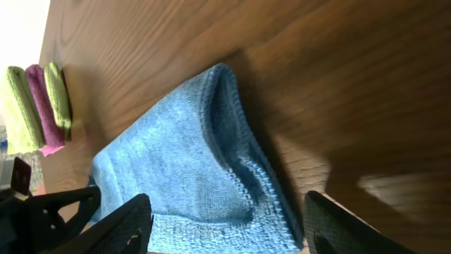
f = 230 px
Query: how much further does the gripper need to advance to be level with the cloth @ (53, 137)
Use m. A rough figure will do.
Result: 0.29 metres
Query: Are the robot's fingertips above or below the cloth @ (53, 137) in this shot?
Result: below
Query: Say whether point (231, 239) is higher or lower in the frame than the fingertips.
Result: lower
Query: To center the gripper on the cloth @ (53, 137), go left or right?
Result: left
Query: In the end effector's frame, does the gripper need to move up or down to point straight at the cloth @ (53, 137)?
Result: down
